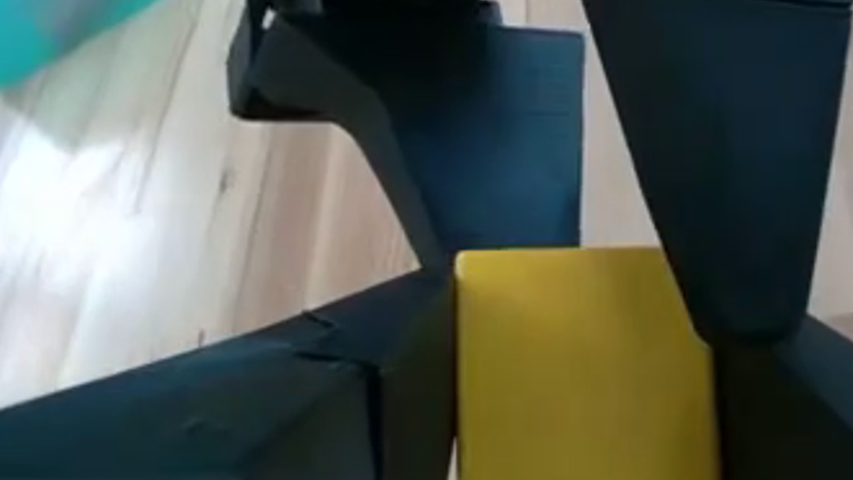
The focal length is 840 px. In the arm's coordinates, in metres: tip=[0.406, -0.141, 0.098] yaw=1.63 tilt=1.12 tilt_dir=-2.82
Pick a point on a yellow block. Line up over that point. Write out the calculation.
Yellow block: at (583, 388)
Spot straight below the gripper: (572, 311)
Error right in the picture ≈ 0.003 m
Error up in the picture ≈ -0.014 m
Picture right, in the arm's axes = (cos(yaw), sin(yaw)) = (cos(1.63), sin(1.63)) = (-0.059, 0.998)
Picture up, in the arm's axes = (-sin(yaw), cos(yaw)) = (-0.998, -0.059)
Move = error right · picture right + error up · picture up = 0.003 · (-0.059, 0.998) + (-0.014) · (-0.998, -0.059) = (0.014, 0.004) m
New position = tip + move = (0.406, -0.141) + (0.014, 0.004) = (0.420, -0.137) m
Distance to move = √(0.014² + 0.004²) = 0.015 m
Lined up already (within 0.02 m)? 0.015 < 0.02, so yes
